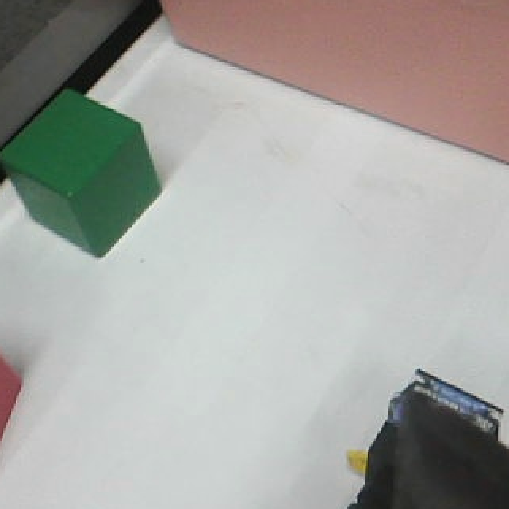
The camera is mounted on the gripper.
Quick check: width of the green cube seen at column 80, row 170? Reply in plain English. 62 mm or so.
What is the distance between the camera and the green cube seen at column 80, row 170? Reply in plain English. About 323 mm from the camera.
